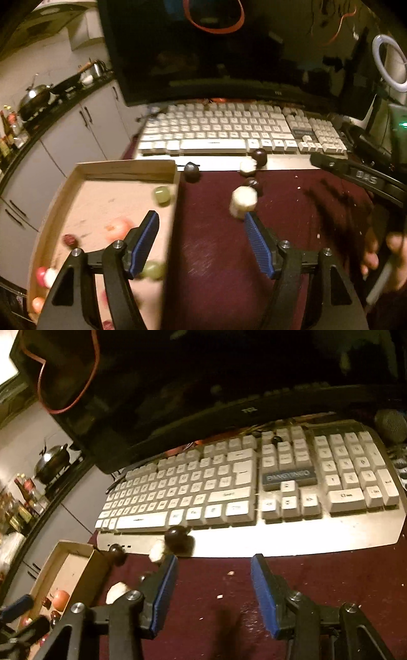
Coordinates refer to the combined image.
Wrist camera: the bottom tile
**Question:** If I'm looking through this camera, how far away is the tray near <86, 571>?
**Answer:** 0.206 m

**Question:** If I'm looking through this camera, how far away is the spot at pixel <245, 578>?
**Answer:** 0.149 m

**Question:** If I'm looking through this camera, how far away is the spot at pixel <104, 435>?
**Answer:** 0.327 m

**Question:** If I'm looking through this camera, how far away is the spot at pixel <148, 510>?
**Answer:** 0.249 m

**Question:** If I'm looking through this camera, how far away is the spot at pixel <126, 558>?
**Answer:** 0.241 m

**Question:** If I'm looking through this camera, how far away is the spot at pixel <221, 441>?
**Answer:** 0.267 m

